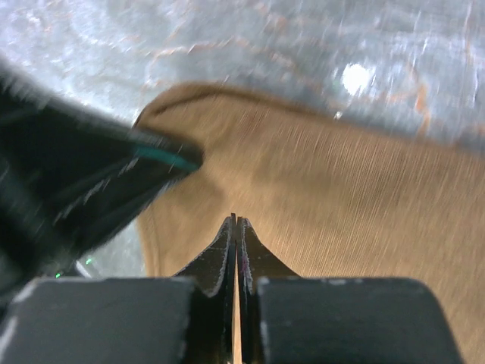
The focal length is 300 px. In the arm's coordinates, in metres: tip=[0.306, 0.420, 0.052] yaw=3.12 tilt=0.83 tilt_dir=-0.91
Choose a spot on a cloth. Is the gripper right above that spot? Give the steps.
Cloth: at (345, 200)
Going straight down, the gripper lands at: (266, 207)
Gap right in the picture: about 0.044 m
Gap up in the picture: about 0.011 m
Picture right, in the arm's axes = (cos(yaw), sin(yaw)) = (cos(3.12), sin(3.12)) = (-1.000, 0.022)
Picture up, in the arm's axes = (-sin(yaw), cos(yaw)) = (-0.022, -1.000)
Move = gap right * picture right + gap up * picture up = 0.044 * (-1.000, 0.022) + 0.011 * (-0.022, -1.000) = (-0.044, -0.010) m
New position = tip + move = (0.306, 0.420) + (-0.044, -0.010) = (0.262, 0.410) m
Length of the move = sqrt((-0.044)^2 + (-0.010)^2) = 0.045 m
Lined up (within 0.02 m)? 0.045 >= 0.02, so no
